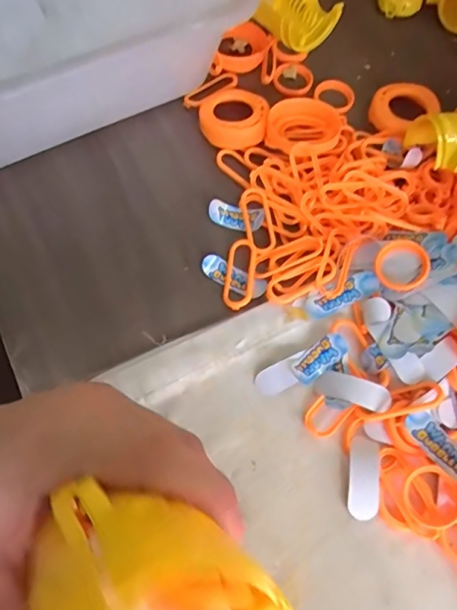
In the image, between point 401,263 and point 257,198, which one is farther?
point 257,198

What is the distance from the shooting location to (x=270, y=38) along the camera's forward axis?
43.3 cm

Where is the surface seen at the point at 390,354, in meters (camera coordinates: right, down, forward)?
(0.104, 0.032, 0.302)

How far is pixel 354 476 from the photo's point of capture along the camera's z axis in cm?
27.7

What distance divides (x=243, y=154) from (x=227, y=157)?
0.044 feet

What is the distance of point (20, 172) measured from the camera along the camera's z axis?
1.225ft

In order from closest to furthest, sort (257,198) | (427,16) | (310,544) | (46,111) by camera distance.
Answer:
(310,544), (46,111), (257,198), (427,16)

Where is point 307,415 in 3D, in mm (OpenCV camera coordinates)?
(49, 69, 294)

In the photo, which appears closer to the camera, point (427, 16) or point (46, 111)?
point (46, 111)

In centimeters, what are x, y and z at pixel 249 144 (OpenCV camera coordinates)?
(1.7, -13.0, 38.5)

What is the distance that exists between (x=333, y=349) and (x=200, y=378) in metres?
0.09

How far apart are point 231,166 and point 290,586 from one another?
0.29 m

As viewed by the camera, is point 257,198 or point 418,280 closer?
point 418,280

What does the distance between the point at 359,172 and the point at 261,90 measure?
137mm

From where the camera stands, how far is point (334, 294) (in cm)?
32.7

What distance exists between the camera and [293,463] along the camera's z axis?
0.28 m

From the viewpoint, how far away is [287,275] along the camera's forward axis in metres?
0.33

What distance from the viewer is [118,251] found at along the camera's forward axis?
0.34 m

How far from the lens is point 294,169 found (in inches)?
14.30

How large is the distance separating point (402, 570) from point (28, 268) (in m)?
0.31

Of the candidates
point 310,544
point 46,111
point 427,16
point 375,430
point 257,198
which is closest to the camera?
point 310,544

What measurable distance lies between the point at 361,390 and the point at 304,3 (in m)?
0.32

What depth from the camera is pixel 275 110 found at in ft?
1.26
